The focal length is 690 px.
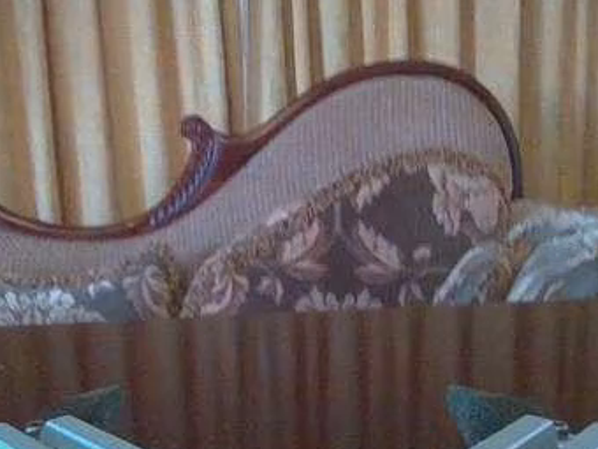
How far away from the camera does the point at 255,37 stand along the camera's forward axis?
7.085 ft

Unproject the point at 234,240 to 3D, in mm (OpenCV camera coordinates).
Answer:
(-145, 35, 1536)

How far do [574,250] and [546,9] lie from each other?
4.810ft

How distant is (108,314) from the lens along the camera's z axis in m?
1.46

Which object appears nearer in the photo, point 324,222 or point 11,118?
point 324,222

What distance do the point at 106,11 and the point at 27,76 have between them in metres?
0.33

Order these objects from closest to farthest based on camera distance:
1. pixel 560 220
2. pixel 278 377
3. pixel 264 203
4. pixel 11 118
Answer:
1. pixel 278 377
2. pixel 560 220
3. pixel 264 203
4. pixel 11 118

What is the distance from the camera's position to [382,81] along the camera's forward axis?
171.1 cm

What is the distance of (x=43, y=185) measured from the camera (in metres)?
2.19

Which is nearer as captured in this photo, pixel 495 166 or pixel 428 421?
pixel 428 421

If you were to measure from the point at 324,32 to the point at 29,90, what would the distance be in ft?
3.15

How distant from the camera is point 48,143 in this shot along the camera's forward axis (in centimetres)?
217.2

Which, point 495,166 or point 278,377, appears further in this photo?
point 495,166

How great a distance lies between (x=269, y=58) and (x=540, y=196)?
3.328 feet

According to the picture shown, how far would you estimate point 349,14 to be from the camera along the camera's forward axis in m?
2.23

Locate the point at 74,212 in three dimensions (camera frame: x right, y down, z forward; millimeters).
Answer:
(-741, -41, 2232)

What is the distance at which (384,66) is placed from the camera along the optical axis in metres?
1.73

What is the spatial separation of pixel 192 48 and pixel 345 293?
42.53 inches

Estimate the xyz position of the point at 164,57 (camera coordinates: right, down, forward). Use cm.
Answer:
(-42.7, -52.9, 216.5)

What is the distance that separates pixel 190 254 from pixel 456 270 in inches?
24.74

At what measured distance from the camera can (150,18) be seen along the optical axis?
2144 millimetres

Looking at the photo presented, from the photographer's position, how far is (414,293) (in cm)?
144.4

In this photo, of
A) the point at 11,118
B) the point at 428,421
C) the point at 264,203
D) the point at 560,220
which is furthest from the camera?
the point at 11,118
